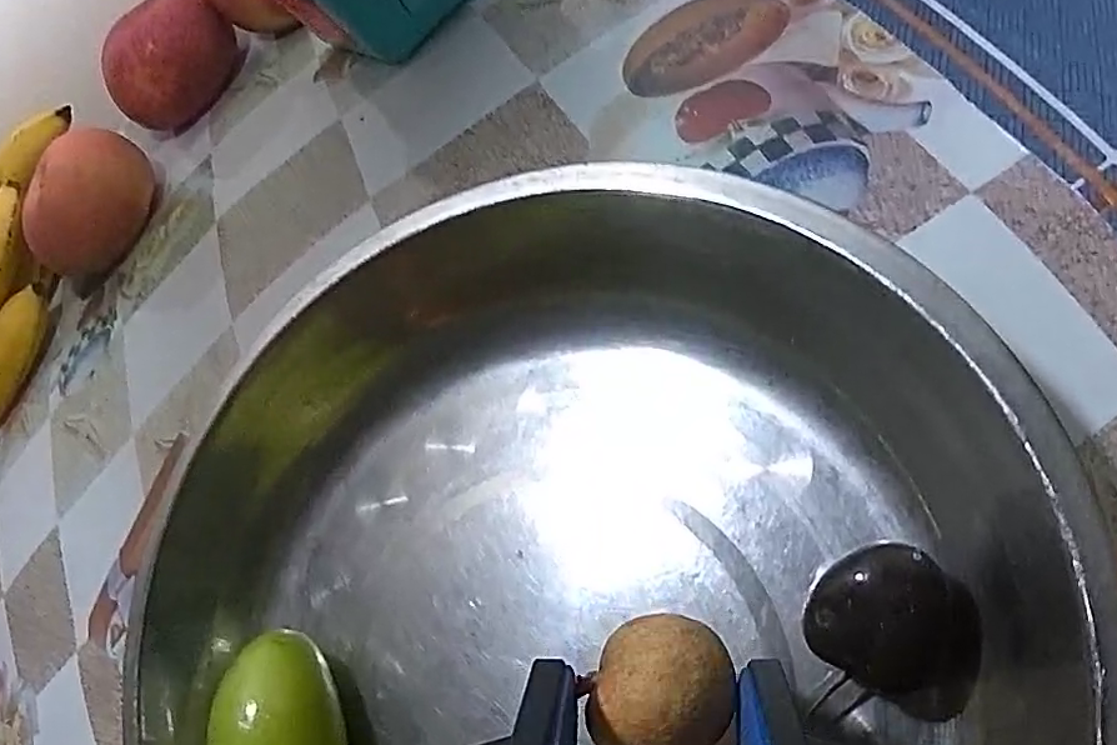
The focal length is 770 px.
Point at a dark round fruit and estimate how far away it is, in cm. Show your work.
Pixel: (890, 634)
Endpoints: (853, 679), (917, 549)
Span in the image = sqrt((917 - 853)**2 + (679 - 549)**2) = 145 px
Physical span ~ 2.6 cm
Depth = focal length * physical span / span in the image = 770 * 2.6 / 145 = 13.8 cm
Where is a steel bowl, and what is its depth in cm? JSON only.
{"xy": [902, 278], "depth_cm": 12.8}
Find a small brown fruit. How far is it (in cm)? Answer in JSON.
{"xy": [661, 709], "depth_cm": 11.6}
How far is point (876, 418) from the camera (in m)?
0.147
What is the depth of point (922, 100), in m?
0.171
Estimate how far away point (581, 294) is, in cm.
17.7
